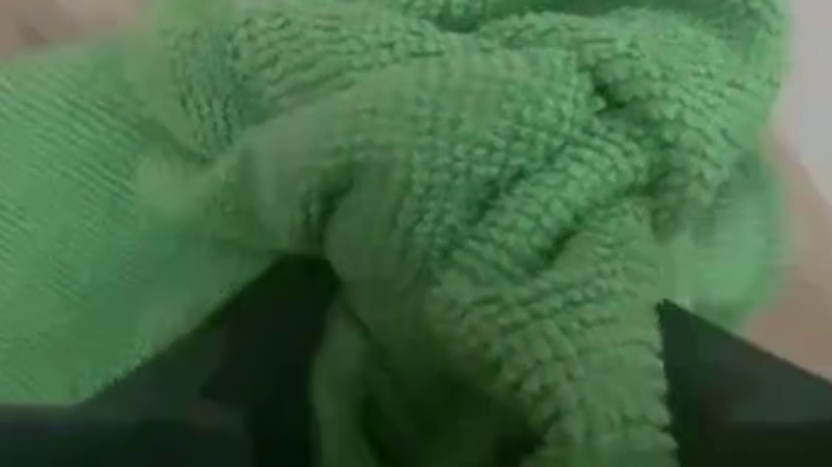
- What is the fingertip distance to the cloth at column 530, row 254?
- I estimate 32 mm.
